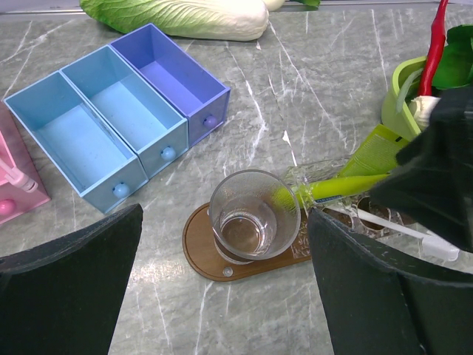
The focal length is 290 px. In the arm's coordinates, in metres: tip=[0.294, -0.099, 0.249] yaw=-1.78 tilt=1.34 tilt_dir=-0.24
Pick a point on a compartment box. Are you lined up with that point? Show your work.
Compartment box: at (197, 95)
Where the gripper would land if lowered straight down: (207, 273)
Error right in the image: about -0.031 m
Error up in the image: about 0.270 m
Image right, in the arm's axes = (cos(yaw), sin(yaw)) = (cos(-1.78), sin(-1.78)) = (-0.208, -0.978)
Image up, in the arm's axes = (-sin(yaw), cos(yaw)) = (0.978, -0.208)
Move = error right * image right + error up * image up = -0.031 * (-0.208, -0.978) + 0.270 * (0.978, -0.208) = (0.271, -0.026) m
New position = tip + move = (0.294, -0.099) + (0.271, -0.026) = (0.565, -0.125) m
Length of the move = sqrt(0.271^2 + (-0.026)^2) = 0.272 m
Lined up (within 0.02 m)? 0.272 >= 0.02, so no
